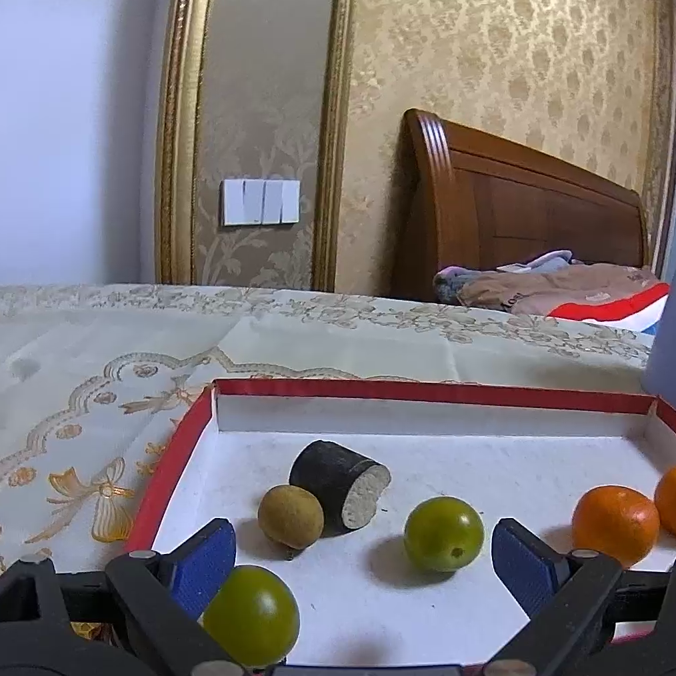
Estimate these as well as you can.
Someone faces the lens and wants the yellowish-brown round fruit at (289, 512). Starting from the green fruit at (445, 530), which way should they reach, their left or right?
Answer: right
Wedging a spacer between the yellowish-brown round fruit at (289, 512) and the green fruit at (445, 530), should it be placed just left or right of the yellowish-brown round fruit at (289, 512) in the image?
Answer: right
